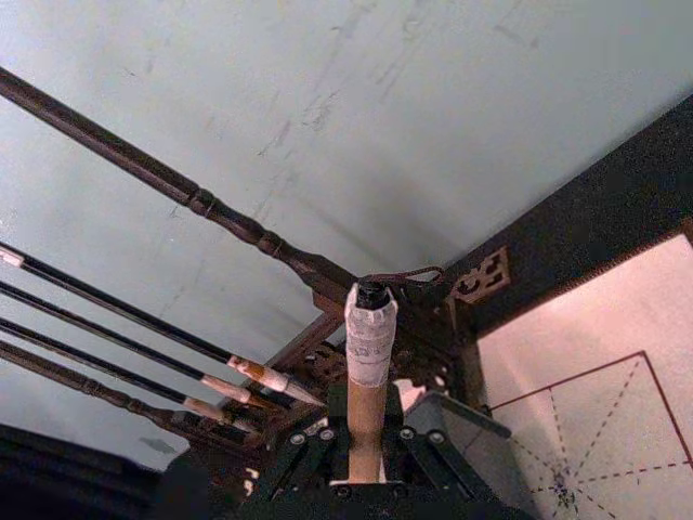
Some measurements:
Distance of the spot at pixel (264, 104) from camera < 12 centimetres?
No.

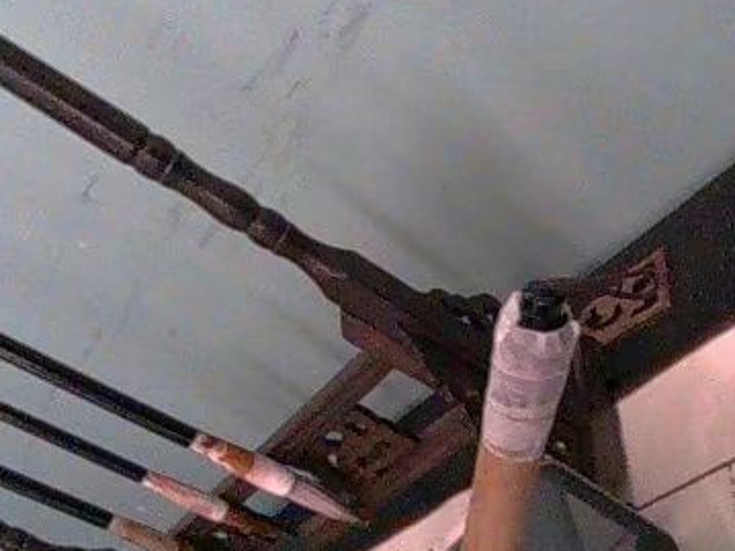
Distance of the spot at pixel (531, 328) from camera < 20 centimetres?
Yes.

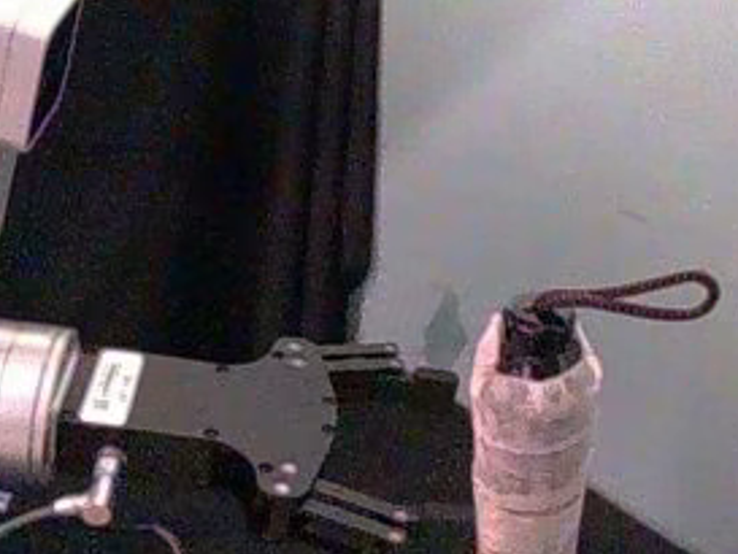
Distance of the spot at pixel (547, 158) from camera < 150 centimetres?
Yes.

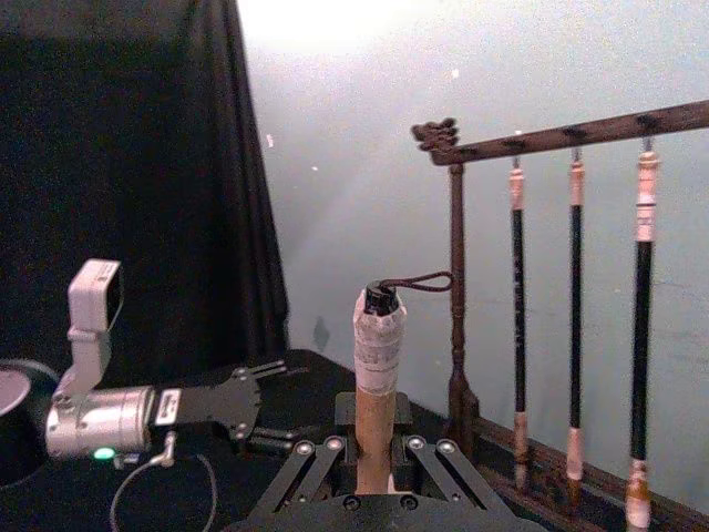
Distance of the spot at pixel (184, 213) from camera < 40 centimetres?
No.

